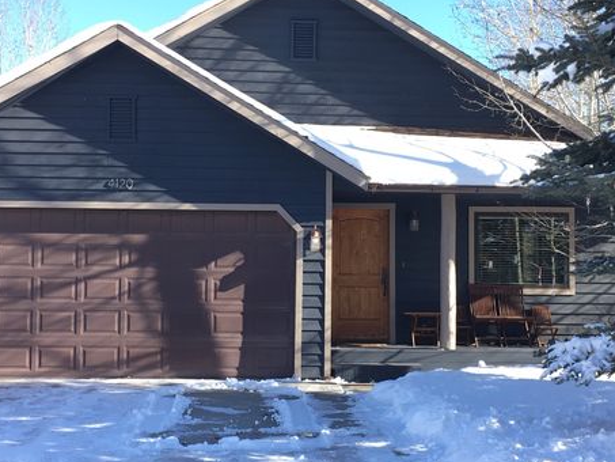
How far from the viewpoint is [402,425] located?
773 centimetres

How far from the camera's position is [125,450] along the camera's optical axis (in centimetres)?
667

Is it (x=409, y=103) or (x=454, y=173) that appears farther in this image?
(x=409, y=103)

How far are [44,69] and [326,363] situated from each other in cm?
549

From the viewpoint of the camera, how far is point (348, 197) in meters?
12.1

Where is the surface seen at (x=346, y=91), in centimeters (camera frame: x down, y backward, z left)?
(-234, -1263, -66)

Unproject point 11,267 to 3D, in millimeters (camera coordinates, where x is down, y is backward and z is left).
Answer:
(497, -10347, 4086)

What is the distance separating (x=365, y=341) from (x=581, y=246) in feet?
12.5

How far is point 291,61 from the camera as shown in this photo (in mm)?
12606

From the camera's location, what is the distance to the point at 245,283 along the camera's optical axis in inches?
415

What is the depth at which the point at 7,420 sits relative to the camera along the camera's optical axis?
306 inches

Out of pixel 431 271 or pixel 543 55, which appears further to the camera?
pixel 431 271

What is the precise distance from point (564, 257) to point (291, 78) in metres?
5.38

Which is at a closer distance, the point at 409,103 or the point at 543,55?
the point at 543,55

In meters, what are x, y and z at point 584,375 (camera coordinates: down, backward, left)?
(1.18, -6.10, -2.25)

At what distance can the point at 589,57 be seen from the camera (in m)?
5.58

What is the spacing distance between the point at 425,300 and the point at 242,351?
3316mm

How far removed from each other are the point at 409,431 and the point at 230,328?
12.3 ft

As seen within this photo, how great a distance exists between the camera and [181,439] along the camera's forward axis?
23.2 ft

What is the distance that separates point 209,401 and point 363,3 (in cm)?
705

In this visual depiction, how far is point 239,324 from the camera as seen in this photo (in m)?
10.5

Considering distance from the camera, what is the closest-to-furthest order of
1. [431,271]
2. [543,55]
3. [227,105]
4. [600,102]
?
[543,55], [227,105], [431,271], [600,102]

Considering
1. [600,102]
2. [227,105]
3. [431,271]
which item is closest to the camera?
[227,105]
